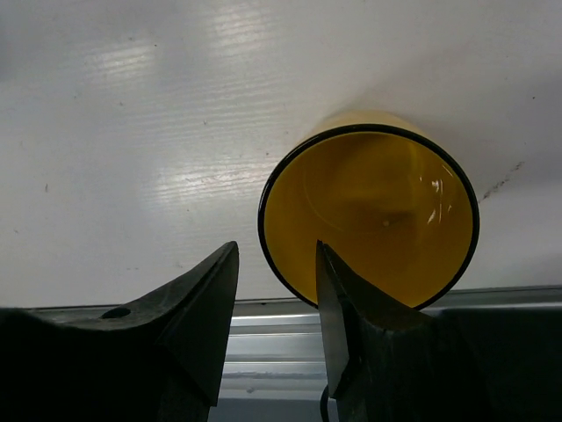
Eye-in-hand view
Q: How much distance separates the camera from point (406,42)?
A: 18.8 cm
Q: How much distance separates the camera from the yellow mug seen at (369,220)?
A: 21.3 cm
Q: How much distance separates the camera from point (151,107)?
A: 22.8 cm
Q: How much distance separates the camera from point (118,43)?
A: 21.6 cm
